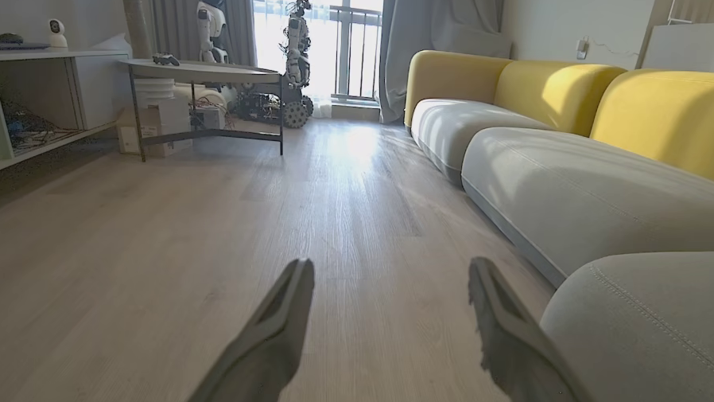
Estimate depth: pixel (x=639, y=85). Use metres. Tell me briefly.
From the lens, pixel (x=639, y=85) is about 1.486 metres away.
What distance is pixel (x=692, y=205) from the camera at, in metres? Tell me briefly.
In camera coordinates, pixel (x=692, y=205) has a depth of 0.804 metres.
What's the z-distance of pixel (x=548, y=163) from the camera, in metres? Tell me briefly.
Measured from the camera, pixel (x=548, y=163) is 1.162 metres away.
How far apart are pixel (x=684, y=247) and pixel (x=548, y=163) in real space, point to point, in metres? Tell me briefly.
The 3D distance between pixel (x=684, y=247) and pixel (x=548, y=163) comes to 0.485 metres.
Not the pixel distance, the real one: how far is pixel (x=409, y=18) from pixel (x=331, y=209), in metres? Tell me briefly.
The distance separating pixel (x=409, y=18) and pixel (x=331, y=209) is roughly 2.615 metres.
